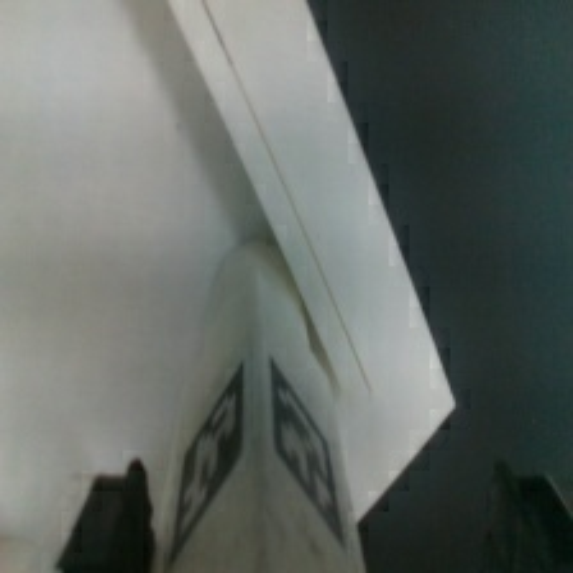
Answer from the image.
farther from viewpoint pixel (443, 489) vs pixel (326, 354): Pixel (443, 489)
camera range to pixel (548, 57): 13.6 cm
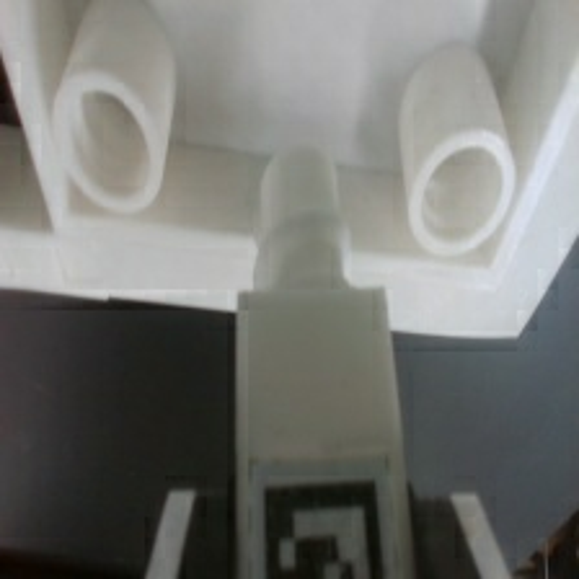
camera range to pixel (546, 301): 20.7 cm
